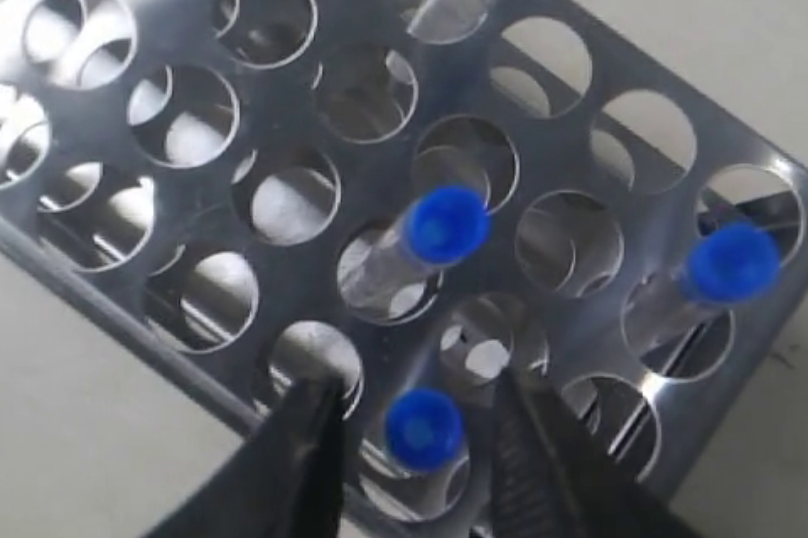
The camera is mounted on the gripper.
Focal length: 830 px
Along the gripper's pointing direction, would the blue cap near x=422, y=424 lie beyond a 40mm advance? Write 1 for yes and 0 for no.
0
